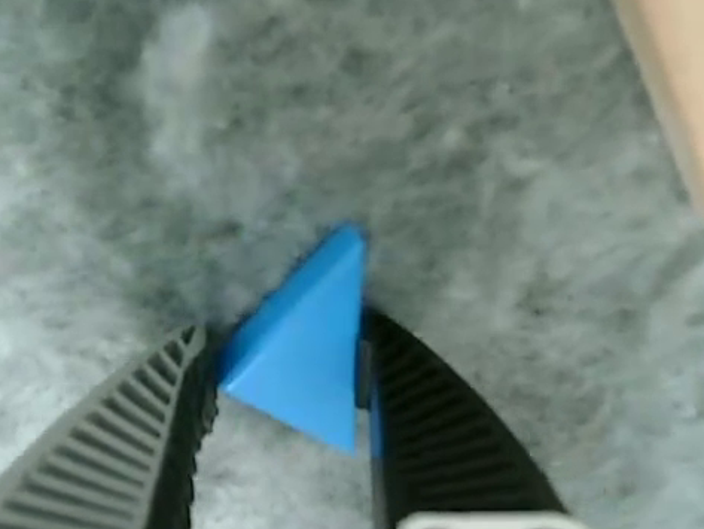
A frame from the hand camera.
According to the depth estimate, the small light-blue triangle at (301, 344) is 4.2 inches from the camera.
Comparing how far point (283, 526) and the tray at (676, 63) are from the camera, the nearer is the tray at (676, 63).
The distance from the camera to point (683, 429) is 5.8 inches.
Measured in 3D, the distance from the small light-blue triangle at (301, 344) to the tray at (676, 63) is 2.6 inches.
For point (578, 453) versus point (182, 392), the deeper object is point (578, 453).
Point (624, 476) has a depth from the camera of 6.1 inches.
